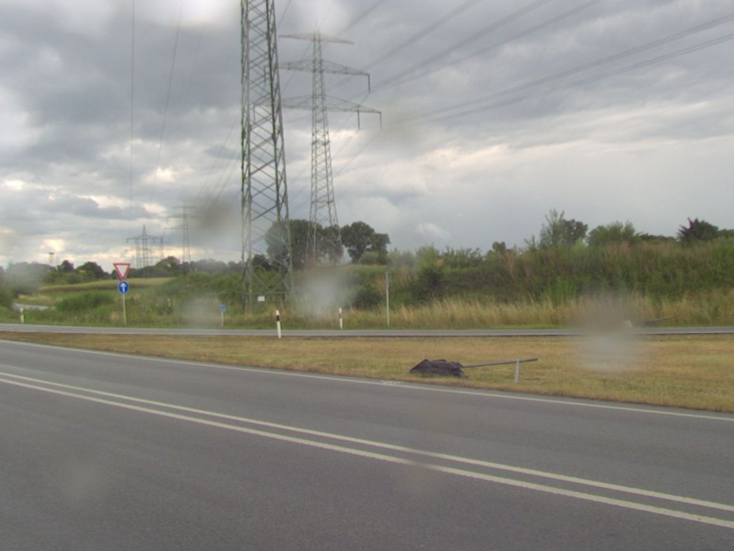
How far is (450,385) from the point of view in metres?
11.4

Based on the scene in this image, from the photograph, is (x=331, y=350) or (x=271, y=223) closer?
(x=331, y=350)

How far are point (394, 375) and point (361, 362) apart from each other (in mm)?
2873

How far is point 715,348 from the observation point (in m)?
18.6

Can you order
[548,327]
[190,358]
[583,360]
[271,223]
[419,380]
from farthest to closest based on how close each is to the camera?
[271,223] > [548,327] > [190,358] > [583,360] > [419,380]

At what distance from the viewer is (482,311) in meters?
34.4

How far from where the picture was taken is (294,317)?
3806 cm

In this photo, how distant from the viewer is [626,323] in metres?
30.6

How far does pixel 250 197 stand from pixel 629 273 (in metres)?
23.8

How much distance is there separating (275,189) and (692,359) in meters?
34.9

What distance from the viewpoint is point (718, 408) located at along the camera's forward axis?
863 cm

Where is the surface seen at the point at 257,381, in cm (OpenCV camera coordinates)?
(-213, 201, 1283)

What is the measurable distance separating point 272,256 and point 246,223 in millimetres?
3621

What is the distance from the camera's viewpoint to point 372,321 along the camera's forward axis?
36.3 metres

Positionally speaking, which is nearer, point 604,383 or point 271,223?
point 604,383

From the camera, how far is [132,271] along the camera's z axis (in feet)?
130

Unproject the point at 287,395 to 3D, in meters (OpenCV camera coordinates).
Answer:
(-1.30, 1.90, 10.74)

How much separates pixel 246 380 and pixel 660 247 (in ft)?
112

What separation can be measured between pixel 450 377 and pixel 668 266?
30093mm

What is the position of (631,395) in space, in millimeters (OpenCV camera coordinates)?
(4011, 1759, 9878)

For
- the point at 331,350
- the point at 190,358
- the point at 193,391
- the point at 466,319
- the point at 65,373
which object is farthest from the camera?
the point at 466,319

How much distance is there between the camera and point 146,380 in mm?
13072

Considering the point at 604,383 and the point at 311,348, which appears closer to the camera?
the point at 604,383
